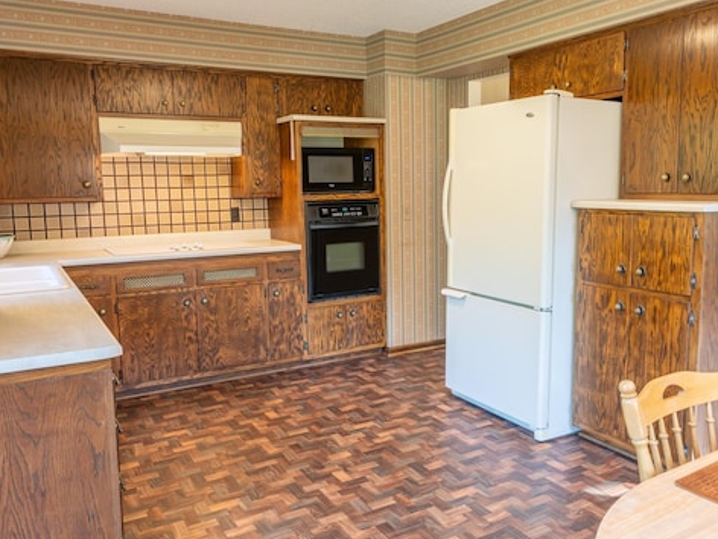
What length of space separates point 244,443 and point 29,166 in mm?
2194

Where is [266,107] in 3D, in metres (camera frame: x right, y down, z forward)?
(-0.67, -1.19, 4.60)

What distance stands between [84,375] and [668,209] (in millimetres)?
2358

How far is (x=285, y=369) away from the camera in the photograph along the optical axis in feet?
15.1

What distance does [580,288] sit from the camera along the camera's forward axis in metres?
3.19

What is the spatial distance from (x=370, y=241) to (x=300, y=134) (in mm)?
944

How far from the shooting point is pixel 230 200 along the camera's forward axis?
15.8 feet

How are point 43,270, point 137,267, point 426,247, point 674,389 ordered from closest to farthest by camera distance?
point 674,389 → point 43,270 → point 137,267 → point 426,247

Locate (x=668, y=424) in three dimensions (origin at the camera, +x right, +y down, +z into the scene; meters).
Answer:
(1.36, 0.68, 2.65)

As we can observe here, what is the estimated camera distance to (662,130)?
3.02m

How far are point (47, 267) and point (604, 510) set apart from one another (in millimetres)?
2966

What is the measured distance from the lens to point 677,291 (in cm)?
266

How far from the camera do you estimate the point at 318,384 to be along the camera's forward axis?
14.0 feet

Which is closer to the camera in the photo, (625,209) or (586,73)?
(625,209)

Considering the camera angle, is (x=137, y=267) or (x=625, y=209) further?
(x=137, y=267)

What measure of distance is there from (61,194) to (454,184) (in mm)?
2473

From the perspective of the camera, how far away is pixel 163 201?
15.1 ft

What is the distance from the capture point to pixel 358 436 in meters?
3.36

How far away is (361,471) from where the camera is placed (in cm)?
295

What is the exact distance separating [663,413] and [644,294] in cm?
149

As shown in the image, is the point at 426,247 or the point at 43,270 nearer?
the point at 43,270

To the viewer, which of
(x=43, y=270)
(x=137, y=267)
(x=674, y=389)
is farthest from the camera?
(x=137, y=267)

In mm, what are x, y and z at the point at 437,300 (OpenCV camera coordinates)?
(652, 258, 5123)
